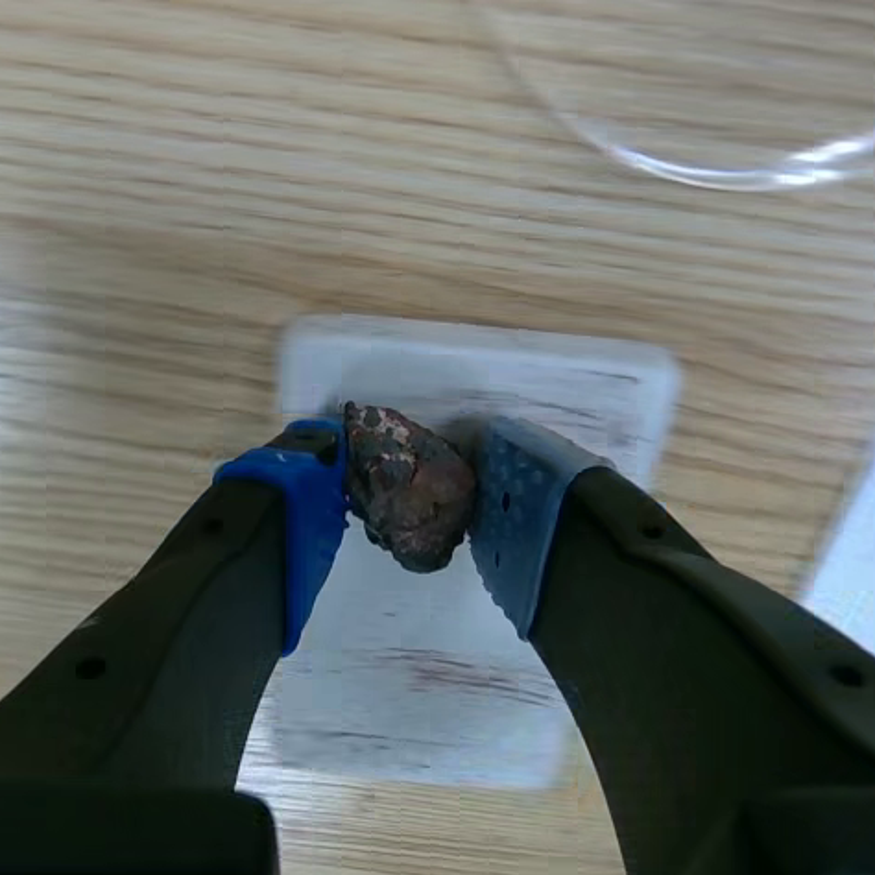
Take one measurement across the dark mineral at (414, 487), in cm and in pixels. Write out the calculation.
Actual size ≈ 2.3 cm
Edges: (349, 487), (475, 487)
Size in pixels = 475 - 349 = 126 px
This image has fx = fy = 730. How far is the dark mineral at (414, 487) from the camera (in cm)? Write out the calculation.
Distance from the camera = focal length × actual size / size in pixels = 730 × 2.3 / 126 = 13.3 cm
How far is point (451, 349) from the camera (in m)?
0.111
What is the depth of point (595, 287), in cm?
11.6
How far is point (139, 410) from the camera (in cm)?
13.2
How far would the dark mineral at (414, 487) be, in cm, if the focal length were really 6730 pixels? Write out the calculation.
Distance from the camera = focal length × actual size / size in pixels = 6730 × 2.3 / 126 = 122.8 cm
